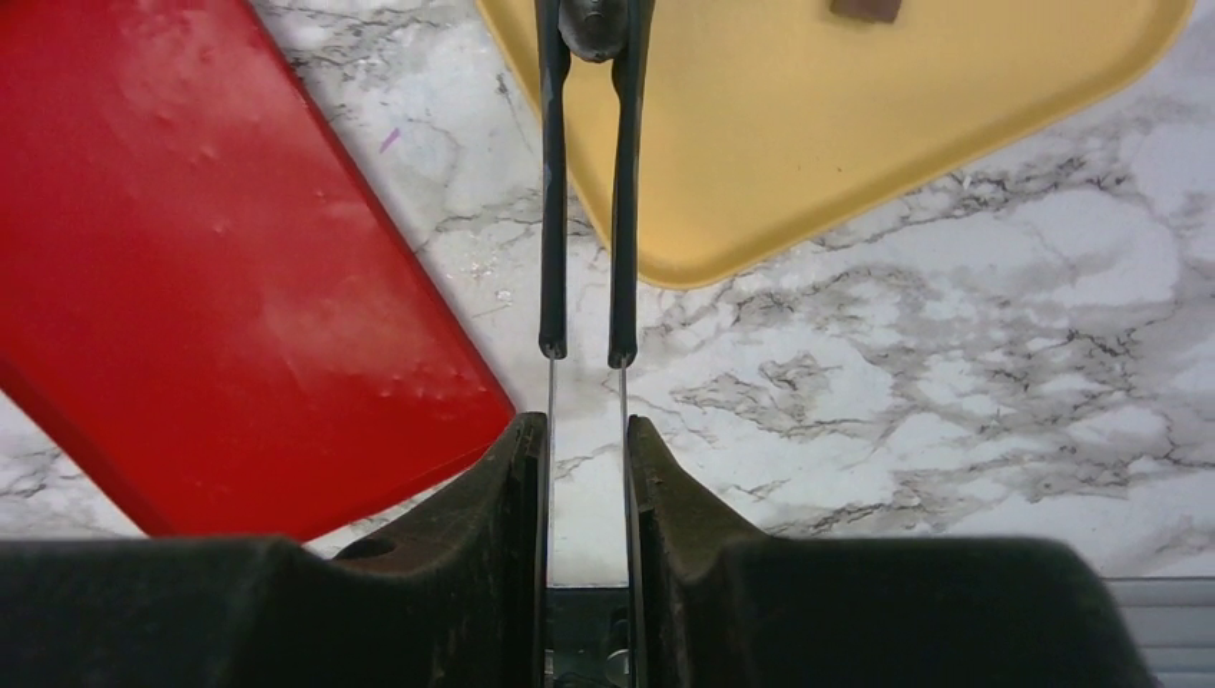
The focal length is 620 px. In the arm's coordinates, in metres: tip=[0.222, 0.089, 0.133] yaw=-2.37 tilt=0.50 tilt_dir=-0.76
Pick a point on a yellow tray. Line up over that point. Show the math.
Yellow tray: at (815, 111)
Spot straight below the gripper: (606, 285)
Error right in the picture ≈ 0.080 m
Error up in the picture ≈ 0.070 m
Picture right, in the arm's axes = (cos(yaw), sin(yaw)) = (cos(-2.37), sin(-2.37)) = (-0.717, -0.697)
Picture up, in the arm's axes = (-sin(yaw), cos(yaw)) = (0.697, -0.717)
Move = error right × picture right + error up × picture up = 0.080 × (-0.717, -0.697) + 0.070 × (0.697, -0.717) = (-0.009, -0.106) m
Target = tip + move = (0.222, 0.089) + (-0.009, -0.106) = (0.213, -0.017) m
Distance to move = √((-0.009)² + (-0.106)²) = 0.106 m
Lined up to begin with (within 0.02 m)? 0.106 ≥ 0.02, so no
